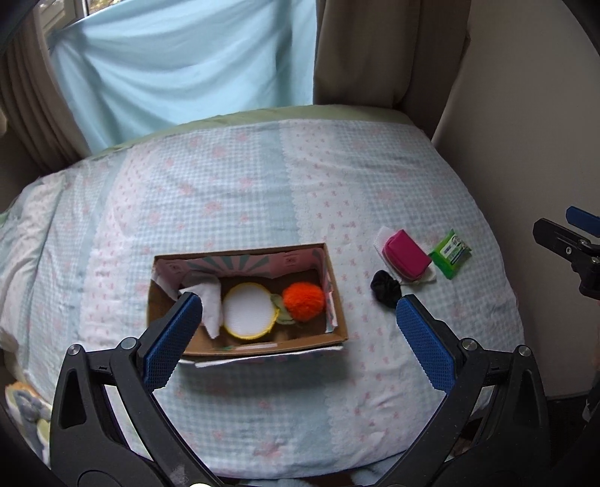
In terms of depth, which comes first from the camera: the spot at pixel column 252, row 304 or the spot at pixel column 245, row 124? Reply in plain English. The spot at pixel column 252, row 304 is closer.
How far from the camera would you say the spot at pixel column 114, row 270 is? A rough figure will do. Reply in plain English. Roughly 17 inches.
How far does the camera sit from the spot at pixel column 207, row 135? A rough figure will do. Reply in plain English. It's 27 inches away.
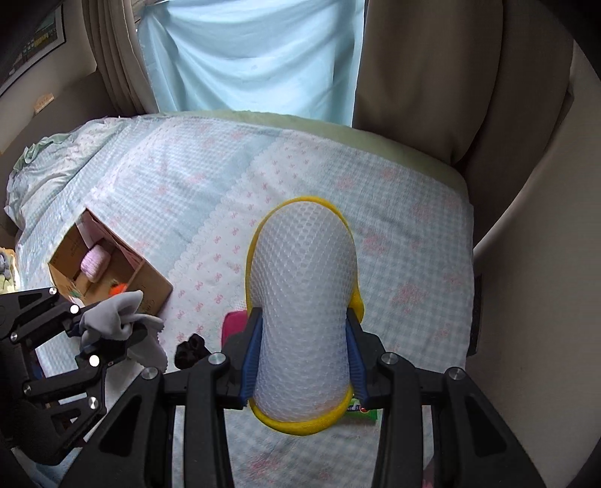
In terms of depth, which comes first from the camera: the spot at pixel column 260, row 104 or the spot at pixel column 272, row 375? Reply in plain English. The spot at pixel column 272, row 375 is closer.
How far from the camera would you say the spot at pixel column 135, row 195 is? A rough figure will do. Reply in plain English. Roughly 20 inches.
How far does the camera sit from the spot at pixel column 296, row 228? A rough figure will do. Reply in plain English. It's 4 inches away.
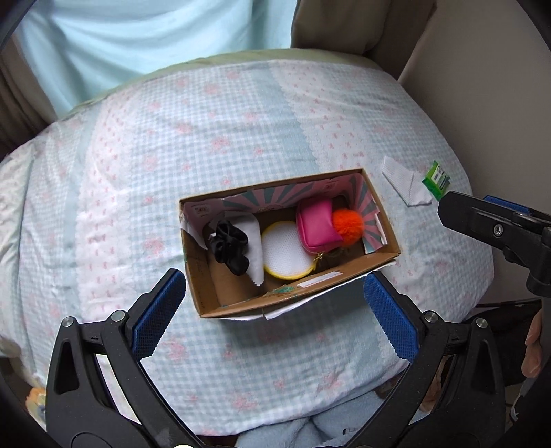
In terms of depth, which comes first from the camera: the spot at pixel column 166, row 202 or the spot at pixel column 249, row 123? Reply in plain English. The spot at pixel column 166, row 202 is closer.
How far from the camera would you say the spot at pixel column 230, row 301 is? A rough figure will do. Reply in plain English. Roughly 13 inches.
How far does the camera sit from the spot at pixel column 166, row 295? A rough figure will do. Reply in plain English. It's 3 inches away.
